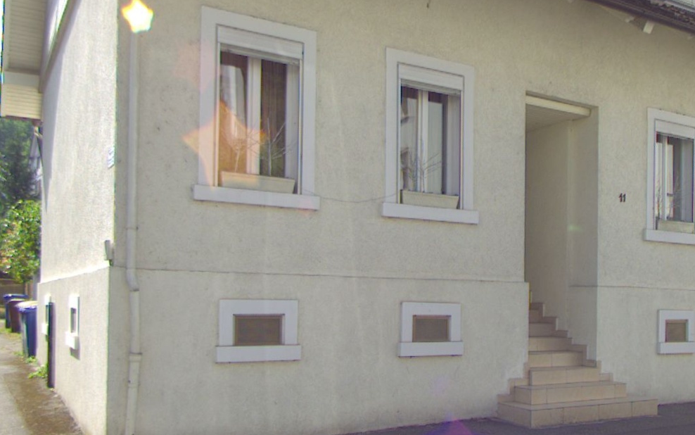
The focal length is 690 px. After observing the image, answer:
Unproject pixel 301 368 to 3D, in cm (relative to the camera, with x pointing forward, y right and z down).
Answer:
(708, -48, 150)

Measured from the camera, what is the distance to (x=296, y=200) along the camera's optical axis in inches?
285

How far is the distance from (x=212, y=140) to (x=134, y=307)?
1.86 m

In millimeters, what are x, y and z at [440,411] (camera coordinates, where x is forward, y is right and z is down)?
(7852, 1089, 2165)

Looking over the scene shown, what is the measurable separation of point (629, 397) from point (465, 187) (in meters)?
3.37

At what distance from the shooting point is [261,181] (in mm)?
7091

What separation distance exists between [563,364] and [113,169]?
5.86 m

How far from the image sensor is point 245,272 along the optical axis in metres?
6.90

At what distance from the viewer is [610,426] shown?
7.71m

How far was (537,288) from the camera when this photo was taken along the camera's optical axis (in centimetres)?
1002

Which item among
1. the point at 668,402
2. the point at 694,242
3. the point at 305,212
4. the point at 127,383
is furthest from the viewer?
the point at 694,242

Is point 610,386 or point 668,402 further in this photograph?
point 668,402

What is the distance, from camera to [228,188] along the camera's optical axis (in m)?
6.87

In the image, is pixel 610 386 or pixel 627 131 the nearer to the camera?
pixel 610 386

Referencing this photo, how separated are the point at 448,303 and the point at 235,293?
258 centimetres

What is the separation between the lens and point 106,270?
629 centimetres

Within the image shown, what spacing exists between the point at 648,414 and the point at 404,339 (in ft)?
11.0

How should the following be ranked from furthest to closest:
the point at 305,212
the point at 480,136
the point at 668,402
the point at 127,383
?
the point at 668,402, the point at 480,136, the point at 305,212, the point at 127,383

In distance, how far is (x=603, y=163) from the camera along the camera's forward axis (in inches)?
374

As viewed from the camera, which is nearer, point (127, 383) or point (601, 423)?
point (127, 383)

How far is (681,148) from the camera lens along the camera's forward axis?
1050 centimetres

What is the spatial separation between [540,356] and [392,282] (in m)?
2.62

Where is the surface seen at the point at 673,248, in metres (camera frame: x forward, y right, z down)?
(10.08, 4.82, 0.44)
